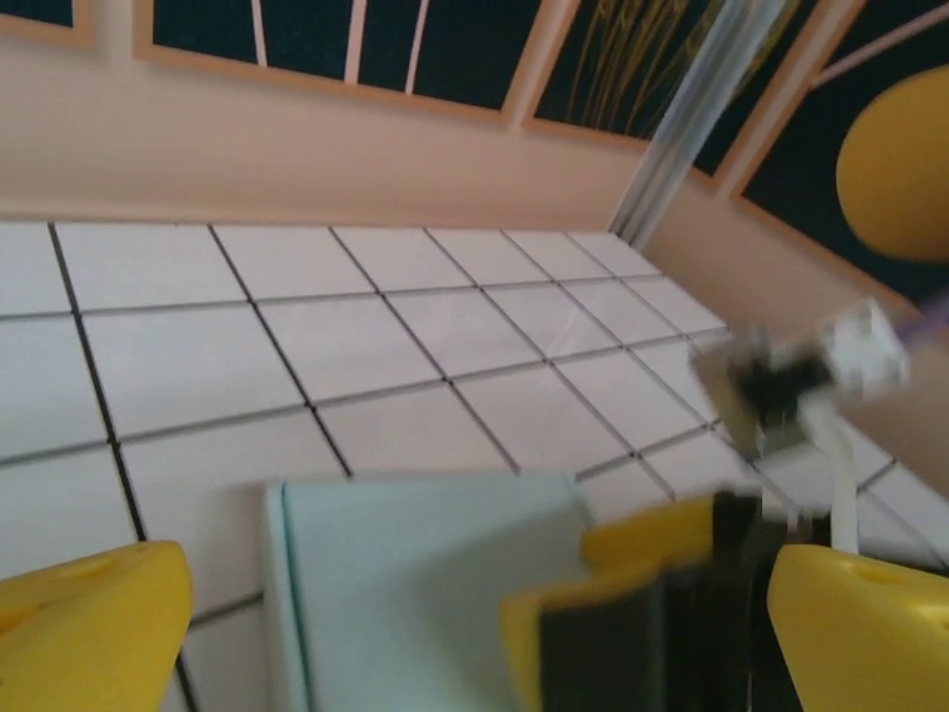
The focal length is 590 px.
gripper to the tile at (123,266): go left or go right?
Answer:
left
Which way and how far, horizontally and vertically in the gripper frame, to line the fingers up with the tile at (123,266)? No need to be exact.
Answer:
left 23 cm, down 4 cm
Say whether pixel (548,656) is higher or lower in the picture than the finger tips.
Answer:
lower
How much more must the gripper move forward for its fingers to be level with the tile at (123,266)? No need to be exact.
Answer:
29 cm
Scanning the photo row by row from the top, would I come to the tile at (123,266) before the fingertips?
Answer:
yes
